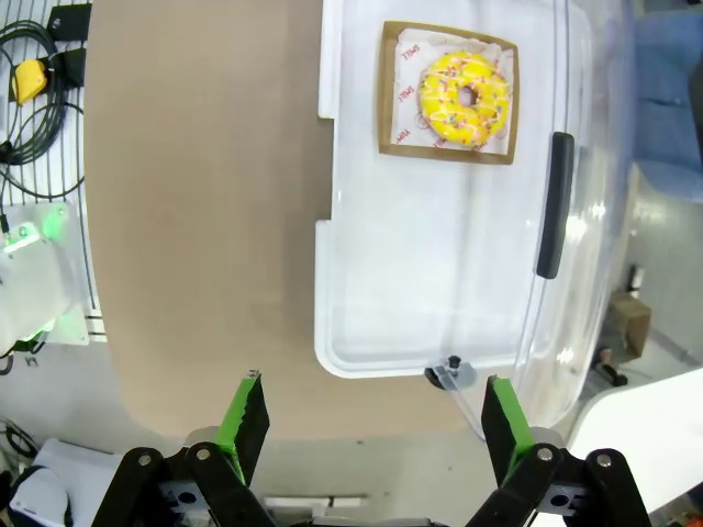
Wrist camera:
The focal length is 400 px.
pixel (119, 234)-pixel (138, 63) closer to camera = pixel (138, 63)
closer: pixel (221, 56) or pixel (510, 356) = pixel (221, 56)
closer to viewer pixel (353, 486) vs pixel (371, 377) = pixel (371, 377)
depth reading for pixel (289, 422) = 49 centimeters
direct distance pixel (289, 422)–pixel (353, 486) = 134 centimeters
